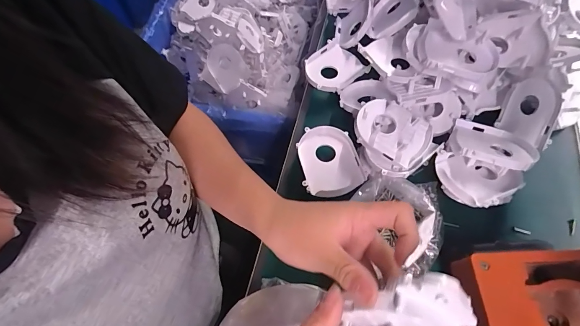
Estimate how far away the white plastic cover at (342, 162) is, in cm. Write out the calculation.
Edges: (331, 126), (331, 197)
Physical span ≈ 8.3 cm
Apparent span = 197 - 126 = 71 px
Focal length ≈ 320 px
Distance from the camera = focal length * physical span / apparent span = 320 * 8.3 / 71 = 37.4 cm
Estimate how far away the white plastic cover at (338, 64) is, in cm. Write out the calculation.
Edges: (312, 85), (352, 53)
Physical span ≈ 7.0 cm
Apparent span = sqrt((352 - 312)^2 + (85 - 53)^2) = 51 px
Distance from the camera = focal length * physical span / apparent span = 320 * 7.0 / 51 = 43.9 cm
